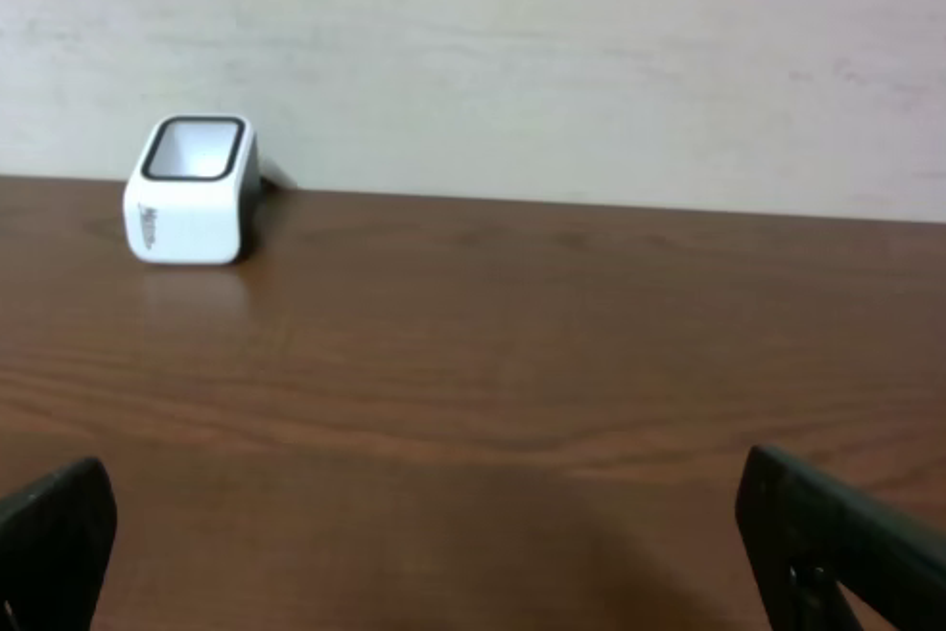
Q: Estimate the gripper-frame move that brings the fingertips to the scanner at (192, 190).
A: 16.4 centimetres to the left, 5.6 centimetres down, 36.8 centimetres forward.
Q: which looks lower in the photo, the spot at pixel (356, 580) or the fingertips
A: The spot at pixel (356, 580).
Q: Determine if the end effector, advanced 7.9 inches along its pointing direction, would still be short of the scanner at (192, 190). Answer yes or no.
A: Yes.
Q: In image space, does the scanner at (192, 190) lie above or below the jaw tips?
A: Above.
